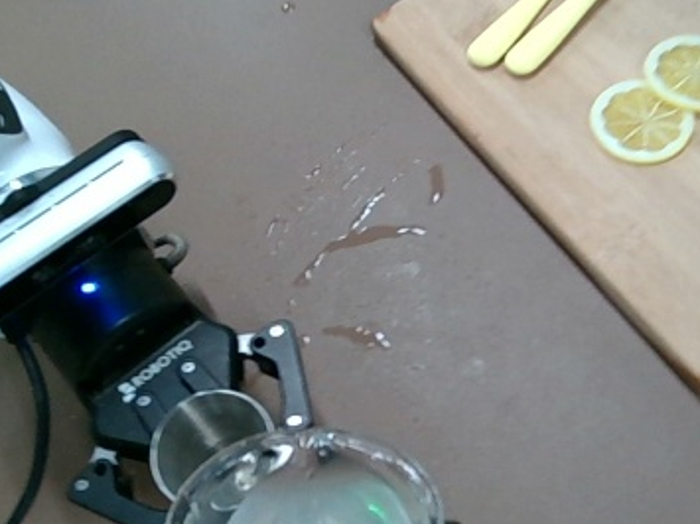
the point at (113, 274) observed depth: 33.3 cm.
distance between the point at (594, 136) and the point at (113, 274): 28.8 cm.
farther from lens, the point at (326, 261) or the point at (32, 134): The point at (326, 261).
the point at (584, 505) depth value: 38.4 cm.
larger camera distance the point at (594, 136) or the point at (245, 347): The point at (594, 136).
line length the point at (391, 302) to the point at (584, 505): 15.7 cm.
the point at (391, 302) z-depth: 45.9 cm.
